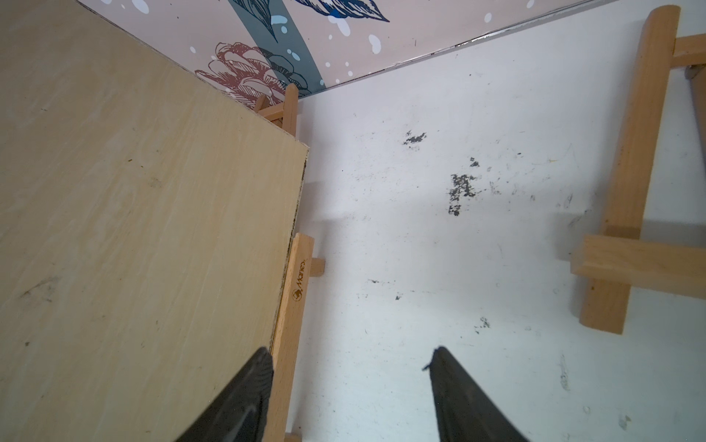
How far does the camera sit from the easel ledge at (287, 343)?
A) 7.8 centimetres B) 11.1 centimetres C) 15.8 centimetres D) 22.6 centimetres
D) 22.6 centimetres
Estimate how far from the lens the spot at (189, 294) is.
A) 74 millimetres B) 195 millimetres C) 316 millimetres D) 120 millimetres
B) 195 millimetres
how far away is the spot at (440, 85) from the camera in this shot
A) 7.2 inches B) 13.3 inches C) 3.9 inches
B) 13.3 inches
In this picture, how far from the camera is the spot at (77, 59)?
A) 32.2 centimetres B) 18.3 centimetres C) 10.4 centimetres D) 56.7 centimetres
B) 18.3 centimetres
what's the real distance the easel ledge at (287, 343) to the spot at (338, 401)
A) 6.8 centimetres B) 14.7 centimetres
A) 6.8 centimetres
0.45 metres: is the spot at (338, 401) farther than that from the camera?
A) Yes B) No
B) No
